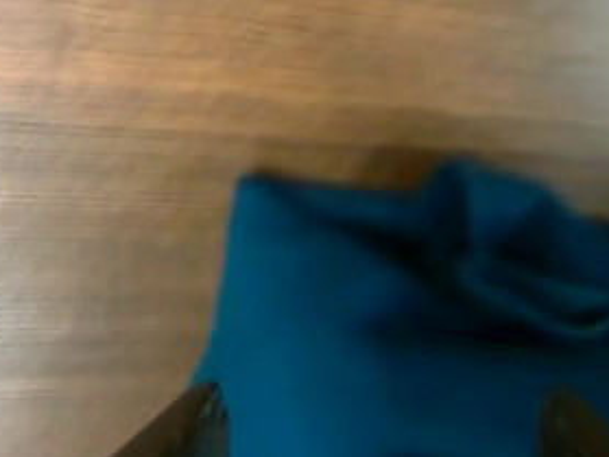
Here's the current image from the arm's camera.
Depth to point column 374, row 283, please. That's 21.6 centimetres.
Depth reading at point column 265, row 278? 21.3 centimetres.
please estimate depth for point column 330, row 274 It's about 21.4 centimetres away.
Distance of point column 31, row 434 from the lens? I'd say 23.2 centimetres.
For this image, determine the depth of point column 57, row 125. Close to 19.0 centimetres.
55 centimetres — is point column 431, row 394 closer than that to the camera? yes
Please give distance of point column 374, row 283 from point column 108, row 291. Roughly 7.7 centimetres in a straight line.
